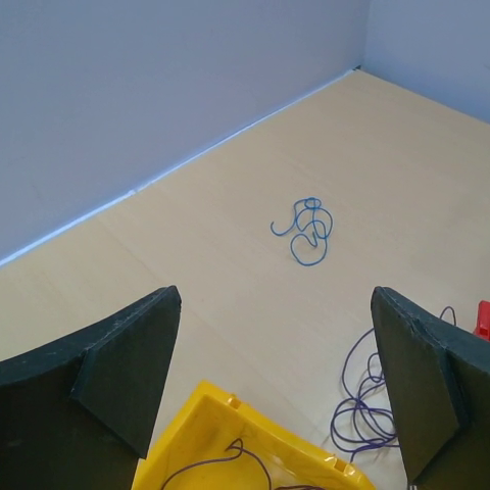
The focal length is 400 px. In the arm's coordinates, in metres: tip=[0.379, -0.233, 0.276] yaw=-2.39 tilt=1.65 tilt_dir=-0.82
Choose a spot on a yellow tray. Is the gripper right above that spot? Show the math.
Yellow tray: pixel (213, 419)
Going straight down, the gripper lands at: (284, 457)
Gap right in the picture ≈ -0.061 m
Gap up in the picture ≈ 0.038 m
Picture right, in the arm's axes = (cos(yaw), sin(yaw)) = (cos(-2.39), sin(-2.39)) = (-0.731, -0.683)
Picture up, in the arm's axes = (-sin(yaw), cos(yaw)) = (0.683, -0.731)
Move = gap right · picture right + gap up · picture up = -0.061 · (-0.731, -0.683) + 0.038 · (0.683, -0.731) = (0.071, 0.014) m
Goal = tip + move = (0.379, -0.233) + (0.071, 0.014) = (0.450, -0.219) m
Distance to move = √(0.071² + 0.014²) = 0.072 m
Lined up (within 0.02 m)? 0.072 ≥ 0.02, so no
